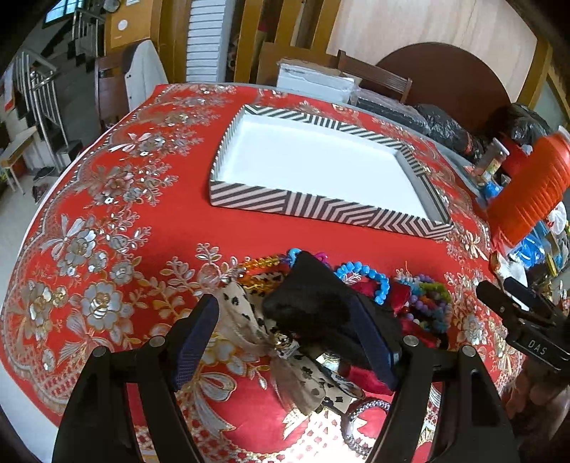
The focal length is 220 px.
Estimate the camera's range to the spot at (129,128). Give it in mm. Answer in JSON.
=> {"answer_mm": 311}
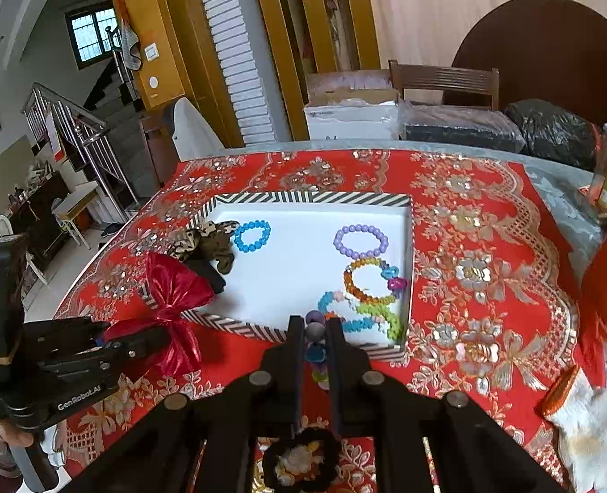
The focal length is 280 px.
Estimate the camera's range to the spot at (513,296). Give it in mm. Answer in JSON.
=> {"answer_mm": 240}
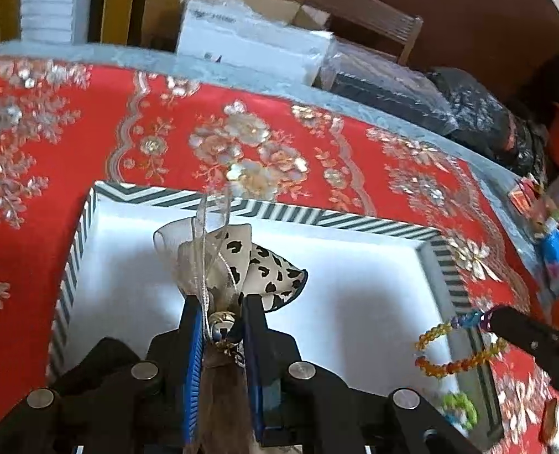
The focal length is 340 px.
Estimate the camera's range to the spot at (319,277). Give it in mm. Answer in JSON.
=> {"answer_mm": 279}
